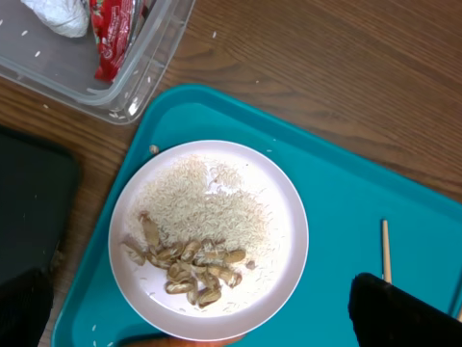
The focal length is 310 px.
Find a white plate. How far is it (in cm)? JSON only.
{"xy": [189, 324], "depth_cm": 29.5}
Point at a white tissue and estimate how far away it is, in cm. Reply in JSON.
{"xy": [63, 14], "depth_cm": 25.1}
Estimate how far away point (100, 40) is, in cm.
25.3
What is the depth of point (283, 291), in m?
0.301
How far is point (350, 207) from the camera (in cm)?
32.4
